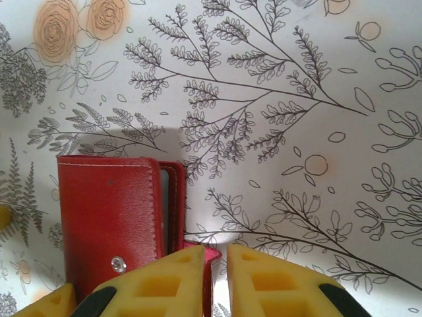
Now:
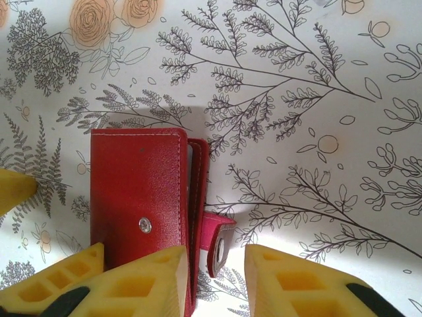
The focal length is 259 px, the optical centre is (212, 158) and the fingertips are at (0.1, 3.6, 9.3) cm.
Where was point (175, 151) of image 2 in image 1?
[146, 184]
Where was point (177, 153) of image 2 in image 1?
[148, 186]
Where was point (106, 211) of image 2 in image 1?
[77, 248]
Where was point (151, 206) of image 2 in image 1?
[124, 244]
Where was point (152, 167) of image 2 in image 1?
[123, 201]
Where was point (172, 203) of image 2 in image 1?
[146, 240]
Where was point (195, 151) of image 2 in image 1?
[171, 176]
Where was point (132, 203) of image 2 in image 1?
[104, 240]
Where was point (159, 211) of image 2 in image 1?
[133, 249]
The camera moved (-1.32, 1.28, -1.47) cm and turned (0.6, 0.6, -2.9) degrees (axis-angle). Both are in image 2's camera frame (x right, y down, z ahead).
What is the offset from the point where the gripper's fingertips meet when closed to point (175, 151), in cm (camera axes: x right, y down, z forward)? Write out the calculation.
Same point in image 1: (146, 184)
Lens distortion: small
With the camera's turn undone = (146, 184) rotated by (-0.6, -0.6, 2.9) degrees = (142, 183)
Disparity in x = 142 - 175 = -33 px
Pixels from centre = 142 - 212 = -70 px
Depth = (focal length · move right - pixels from centre · move ahead) / disparity = (259 · (-1.32) - (-70) · (-1.47)) / (-33) = (-341.88 - 102.9) / (-33) = -444.78 / (-33) = 13.5 cm
Right of the camera = (x - centre x) · depth / focal length = (175 - 212) · 13.5 / 259 = -1.9 cm
Down from the camera = (y - centre y) · depth / focal length = (151 - 158) · 13.5 / 259 = -0.4 cm
Offset = (right, down, depth) - fingertips = (-1.9, -0.4, 13.5) - (0.1, 3.6, 9.3) = (-2.0, -4.0, 4.2) cm
If I closed now, would that point be between the fingertips? no
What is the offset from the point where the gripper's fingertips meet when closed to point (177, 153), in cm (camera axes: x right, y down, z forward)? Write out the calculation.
Same point in image 1: (148, 186)
Lens distortion: small
With the camera's turn undone = (148, 186) rotated by (-0.6, -0.6, 2.9) degrees = (144, 185)
Disparity in x = 144 - 177 = -33 px
Pixels from centre = 144 - 212 = -68 px
Depth = (focal length · move right - pixels from centre · move ahead) / disparity = (259 · (-1.32) - (-68) · (-1.47)) / (-33) = (-341.88 - 99.96) / (-33) = -441.84 / (-33) = 13.4 cm
Right of the camera = (x - centre x) · depth / focal length = (177 - 212) · 13.4 / 259 = -1.8 cm
Down from the camera = (y - centre y) · depth / focal length = (153 - 158) · 13.4 / 259 = -0.3 cm
Offset = (right, down, depth) - fingertips = (-1.8, -0.3, 13.4) - (0.1, 3.6, 9.3) = (-1.9, -3.9, 4.1) cm
If I closed now, would that point be between the fingertips? no
